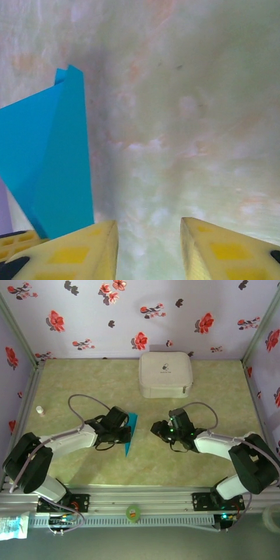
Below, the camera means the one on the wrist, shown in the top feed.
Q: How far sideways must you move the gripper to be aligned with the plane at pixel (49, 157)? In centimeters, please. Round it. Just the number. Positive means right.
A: -6
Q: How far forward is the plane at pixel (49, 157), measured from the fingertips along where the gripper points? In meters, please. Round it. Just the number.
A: 0.06
